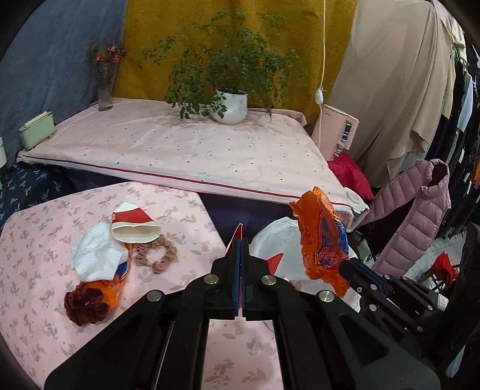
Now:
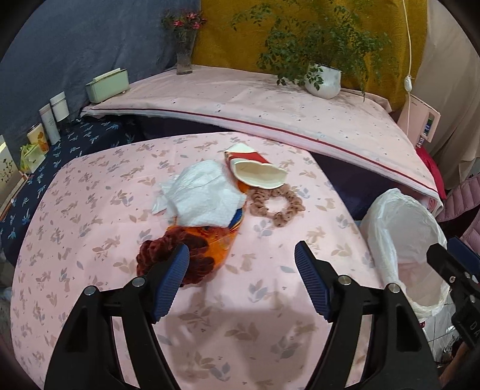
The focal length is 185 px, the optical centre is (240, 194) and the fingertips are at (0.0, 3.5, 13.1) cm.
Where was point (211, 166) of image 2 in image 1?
[103, 227]
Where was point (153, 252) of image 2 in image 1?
[70, 301]
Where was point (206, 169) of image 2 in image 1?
[98, 233]
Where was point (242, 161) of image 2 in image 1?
[117, 227]
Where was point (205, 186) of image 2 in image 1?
[93, 251]
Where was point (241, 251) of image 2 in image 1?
[129, 296]
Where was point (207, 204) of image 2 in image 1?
[95, 265]
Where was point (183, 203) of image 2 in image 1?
[79, 267]
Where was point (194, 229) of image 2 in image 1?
[92, 283]
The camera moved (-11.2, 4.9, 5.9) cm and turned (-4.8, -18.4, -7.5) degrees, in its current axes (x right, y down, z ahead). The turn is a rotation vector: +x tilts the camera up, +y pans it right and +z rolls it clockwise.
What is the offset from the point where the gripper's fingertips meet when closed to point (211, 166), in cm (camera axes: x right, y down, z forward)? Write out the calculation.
In image 1: (103, 227)
Lens distortion: too large to triangulate
Depth by eye ≈ 25.5 cm
Right of the camera ≈ -4.1 cm
Down from the camera ≈ -4.0 cm
Offset = (right, down, depth) − fingertips = (-4.1, -4.0, 25.5) − (0.0, 3.5, 13.1) = (-4.1, -7.5, 12.4) cm
If I closed now, would that point be between the fingertips? no
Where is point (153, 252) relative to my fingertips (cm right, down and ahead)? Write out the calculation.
In image 1: (70, 301)
Lens distortion: too large to triangulate
Depth by eye ≈ 16.7 cm
Right of the camera ≈ -8.9 cm
Down from the camera ≈ 5.8 cm
Offset = (right, down, depth) − fingertips = (-8.9, 5.8, 16.7) − (0.0, 3.5, 13.1) = (-8.9, 2.3, 3.6) cm
If I closed now, would that point be between the fingertips? no
